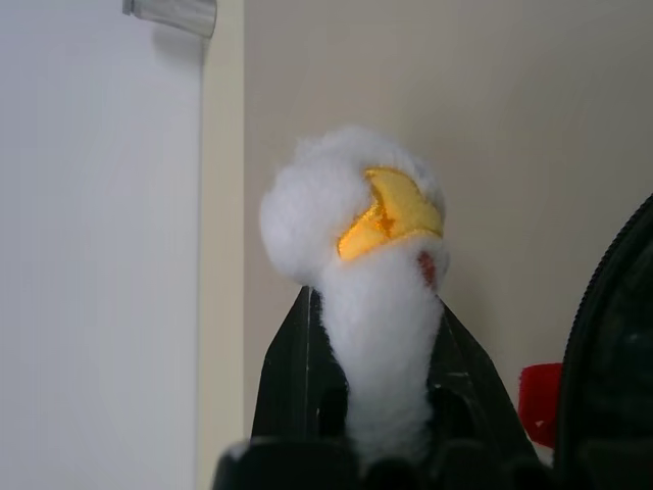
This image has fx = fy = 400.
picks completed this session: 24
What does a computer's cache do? It keeps frequently used data close at hand so it can be fetched faster.
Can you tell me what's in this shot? A dark gripper holds a fluffy white plush with a yellow patch over a beige surface, with a white area on the left and a black object and a bit of red on the right.
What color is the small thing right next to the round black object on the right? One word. Red
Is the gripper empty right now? No, it's holding a fluffy white plush.
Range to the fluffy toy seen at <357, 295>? 0.061 m
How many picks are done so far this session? 24 picks
